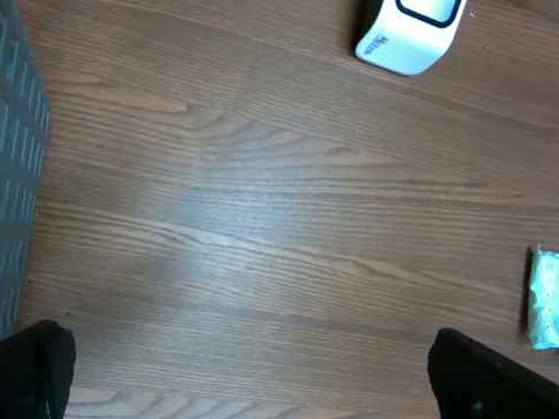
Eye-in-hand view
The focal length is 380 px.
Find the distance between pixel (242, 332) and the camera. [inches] The depth is 14.9 in.
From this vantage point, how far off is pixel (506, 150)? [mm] It's 508 mm away.
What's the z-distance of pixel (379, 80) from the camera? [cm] I'd estimate 45.3 cm.
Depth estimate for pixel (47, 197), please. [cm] Looks like 32.7 cm.
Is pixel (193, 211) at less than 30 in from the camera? yes
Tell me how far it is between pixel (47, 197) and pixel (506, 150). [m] 0.537 m
